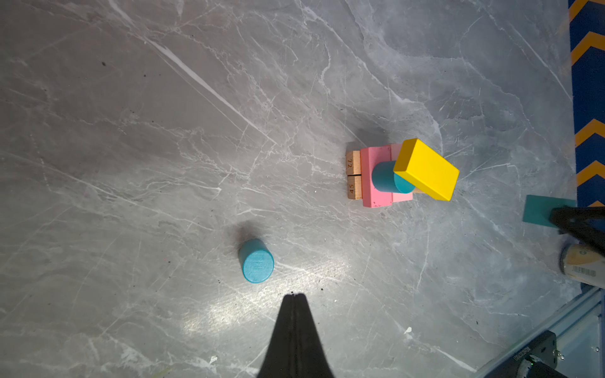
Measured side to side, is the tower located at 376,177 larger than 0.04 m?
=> Yes.
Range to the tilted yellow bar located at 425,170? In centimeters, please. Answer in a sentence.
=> From the viewpoint of this photo, the tilted yellow bar located at 425,170 is 18.6 cm away.
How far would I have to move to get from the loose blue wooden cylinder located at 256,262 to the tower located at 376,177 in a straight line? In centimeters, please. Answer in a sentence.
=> The distance from the loose blue wooden cylinder located at 256,262 to the tower located at 376,177 is 14.0 cm.
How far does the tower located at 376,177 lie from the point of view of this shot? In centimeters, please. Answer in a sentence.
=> From where the picture was taken, the tower located at 376,177 is about 21.7 cm away.
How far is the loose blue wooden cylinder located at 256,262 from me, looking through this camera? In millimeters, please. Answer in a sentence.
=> Looking through the camera, the loose blue wooden cylinder located at 256,262 is about 185 mm away.
